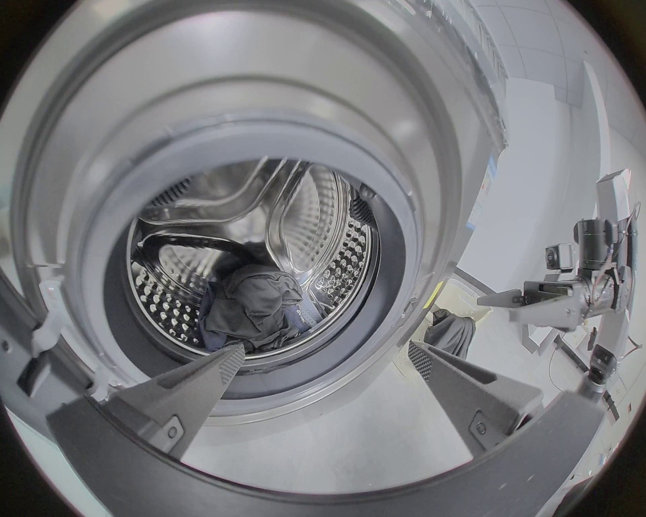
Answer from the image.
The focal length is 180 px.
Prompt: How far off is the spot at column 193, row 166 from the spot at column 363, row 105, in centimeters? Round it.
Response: 9 centimeters

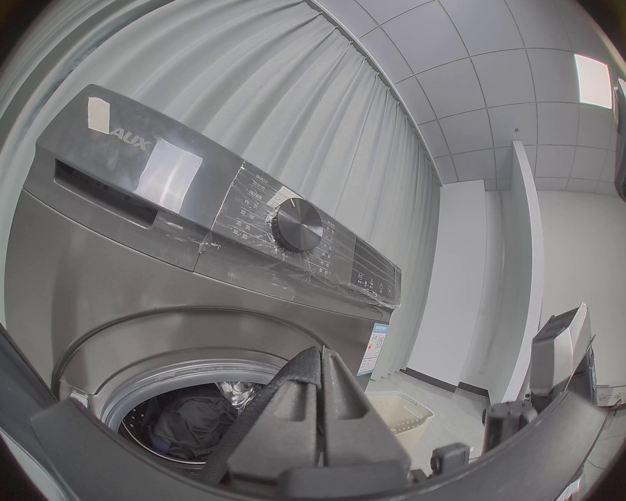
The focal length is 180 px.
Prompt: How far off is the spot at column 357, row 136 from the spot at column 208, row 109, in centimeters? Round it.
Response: 96 centimeters

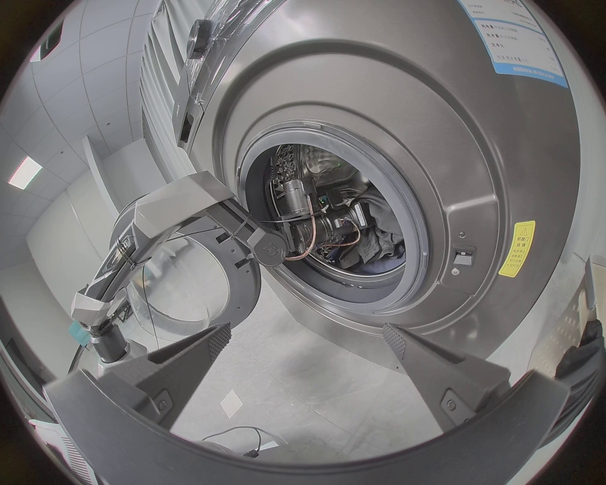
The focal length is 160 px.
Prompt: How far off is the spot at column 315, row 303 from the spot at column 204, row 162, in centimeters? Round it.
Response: 41 centimeters

